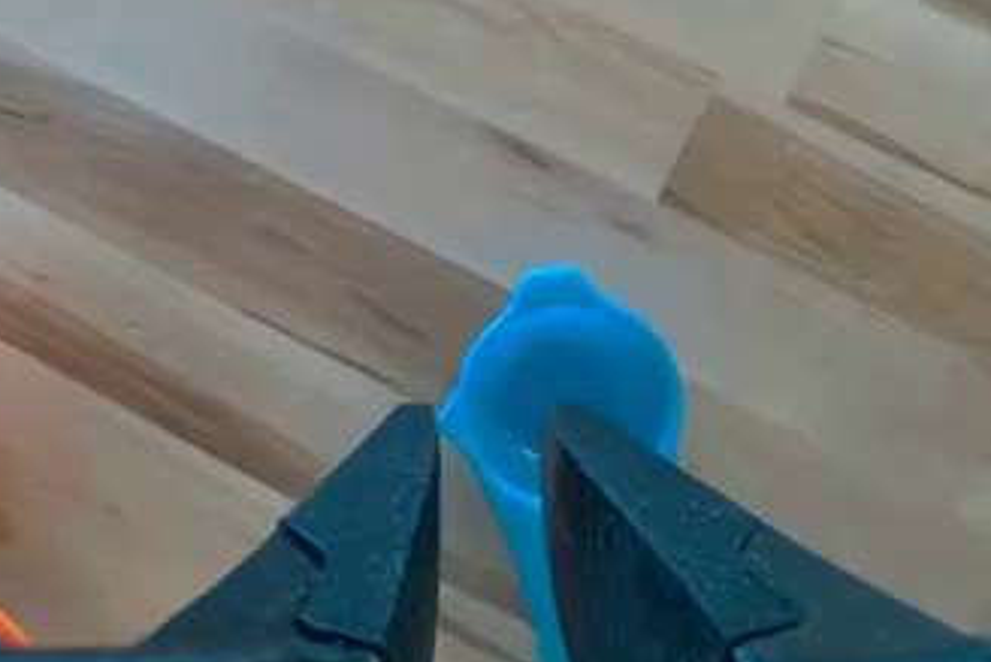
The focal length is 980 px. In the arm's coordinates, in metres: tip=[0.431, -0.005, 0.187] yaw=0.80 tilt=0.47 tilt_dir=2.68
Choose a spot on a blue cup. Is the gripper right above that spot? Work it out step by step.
Blue cup: pixel (572, 349)
Where the gripper would land: (537, 388)
Error right in the image ≈ 0.010 m
Error up in the image ≈ 0.013 m
Image right, in the arm's axes = (cos(yaw), sin(yaw)) = (cos(0.80), sin(0.80)) = (0.697, 0.717)
Image up, in the arm's axes = (-sin(yaw), cos(yaw)) = (-0.717, 0.697)
Move = error right · image right + error up · image up = 0.010 · (0.697, 0.717) + 0.013 · (-0.717, 0.697) = (-0.002, 0.016) m
New position = tip + move = (0.431, -0.005) + (-0.002, 0.016) = (0.429, 0.011) m
Distance to move = √((-0.002)² + 0.016²) = 0.016 m
Lined up (within 0.02 m)? 0.016 < 0.02, so yes
